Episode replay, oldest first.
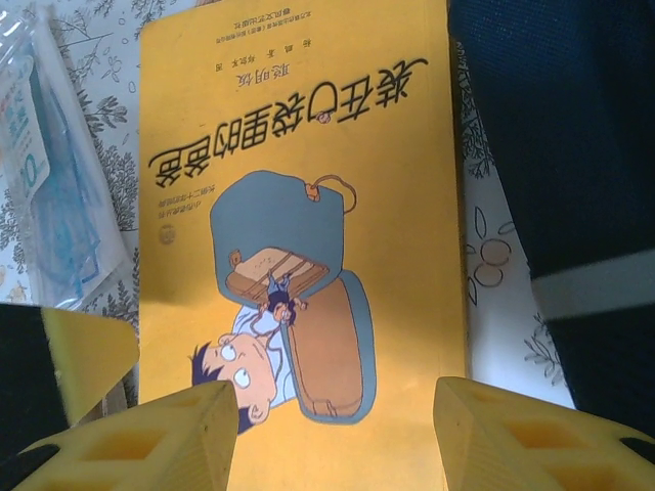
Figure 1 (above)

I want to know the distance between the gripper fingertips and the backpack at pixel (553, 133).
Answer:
About 80 millimetres
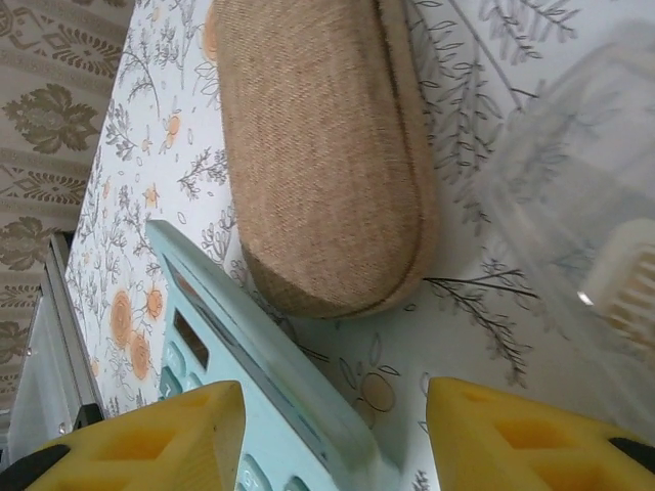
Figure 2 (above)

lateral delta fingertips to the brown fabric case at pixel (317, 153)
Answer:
Left by 4 millimetres
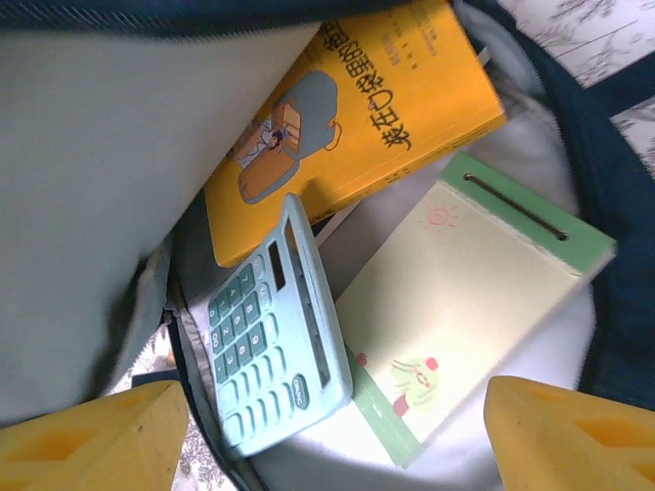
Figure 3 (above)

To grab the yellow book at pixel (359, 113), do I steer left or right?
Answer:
Right
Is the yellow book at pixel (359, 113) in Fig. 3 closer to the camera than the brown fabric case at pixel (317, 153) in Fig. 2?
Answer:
Nope
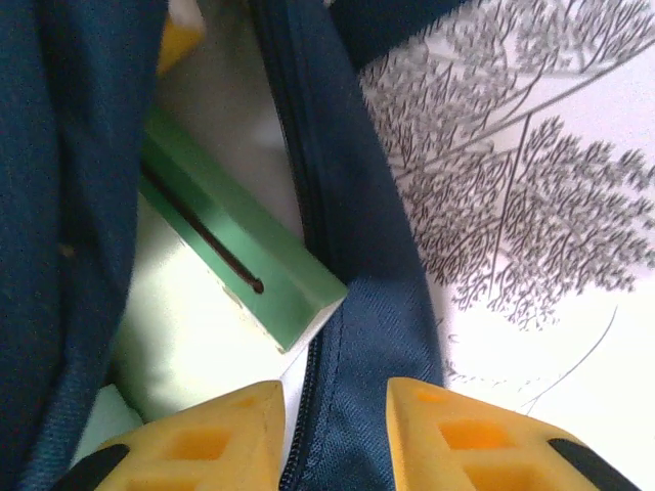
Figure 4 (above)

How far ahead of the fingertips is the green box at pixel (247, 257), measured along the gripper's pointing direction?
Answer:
About 27 millimetres
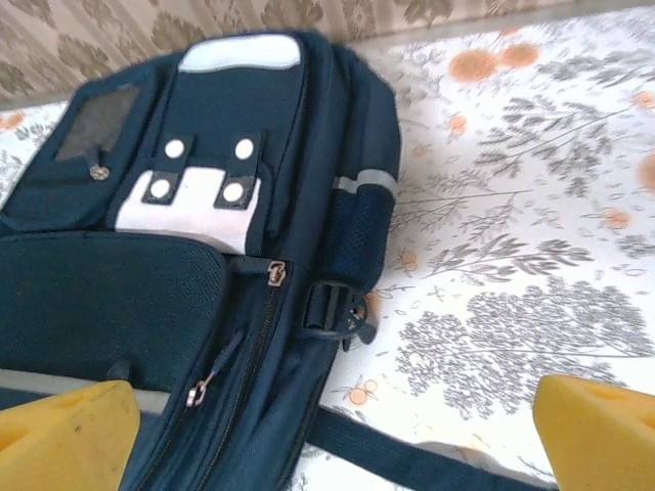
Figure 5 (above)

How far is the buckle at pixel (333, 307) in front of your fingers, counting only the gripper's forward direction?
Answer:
About 115 millimetres
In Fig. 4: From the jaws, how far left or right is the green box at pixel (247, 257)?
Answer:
Left by 23 millimetres
